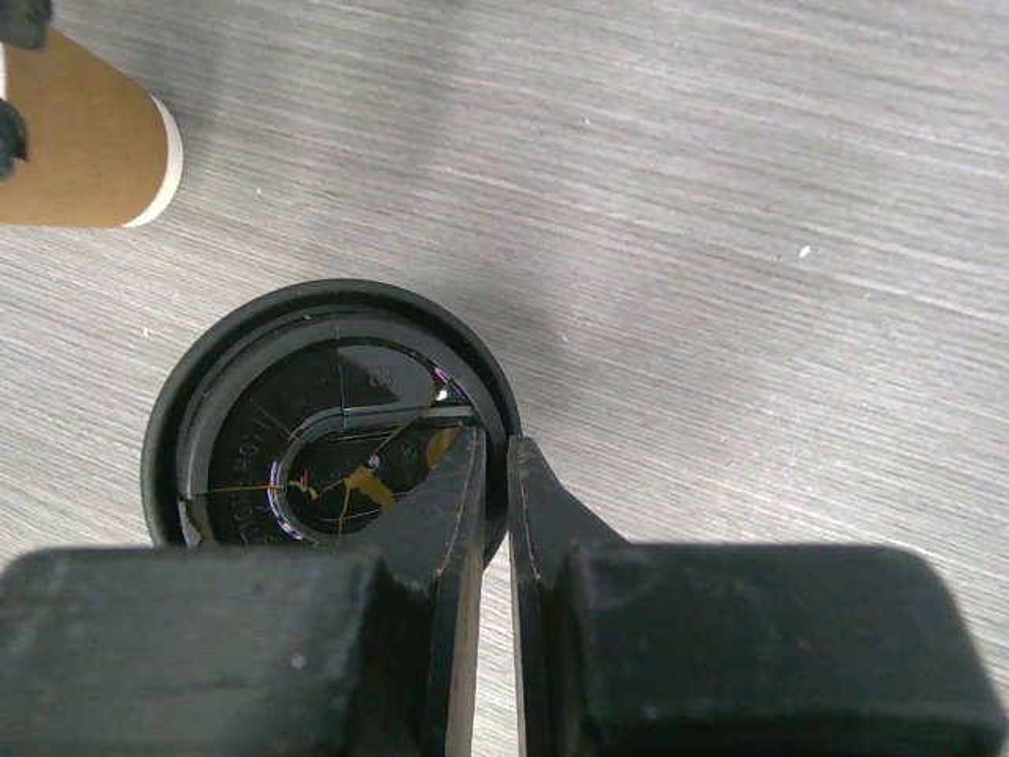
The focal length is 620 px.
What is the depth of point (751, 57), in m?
0.218
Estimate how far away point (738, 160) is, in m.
0.222
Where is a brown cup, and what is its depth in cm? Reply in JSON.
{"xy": [103, 166], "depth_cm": 22.5}
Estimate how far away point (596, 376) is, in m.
0.239
